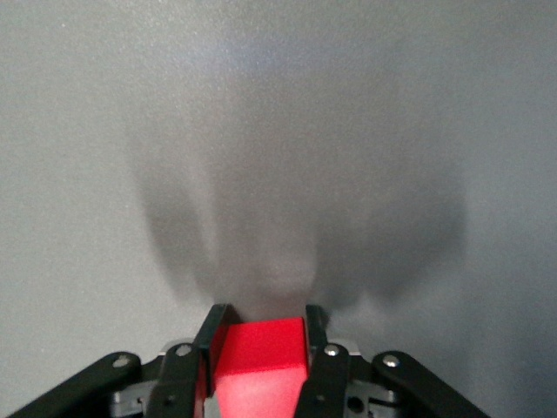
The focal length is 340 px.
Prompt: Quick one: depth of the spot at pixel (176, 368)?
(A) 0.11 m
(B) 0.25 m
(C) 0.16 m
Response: A

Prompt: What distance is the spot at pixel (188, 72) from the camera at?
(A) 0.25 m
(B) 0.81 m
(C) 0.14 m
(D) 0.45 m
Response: C

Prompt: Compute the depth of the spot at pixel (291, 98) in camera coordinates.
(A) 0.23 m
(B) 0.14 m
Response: B

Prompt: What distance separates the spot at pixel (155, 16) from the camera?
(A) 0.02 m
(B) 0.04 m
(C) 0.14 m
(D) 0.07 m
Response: C

